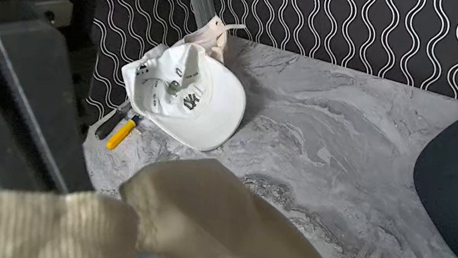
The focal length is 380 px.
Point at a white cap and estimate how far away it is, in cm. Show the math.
Location: (184, 91)
Opposite edges: (141, 60), (236, 127)
Span in pixels = √((236 - 141)² + (127 - 60)²) = 116 px
Physical span ≈ 24.0 cm
Distance from the camera = focal length × physical span / span in pixels = 380 × 24.0 / 116 = 78.6 cm
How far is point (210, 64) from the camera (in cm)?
75.6
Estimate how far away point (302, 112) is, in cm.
70.9
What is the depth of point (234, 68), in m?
0.874
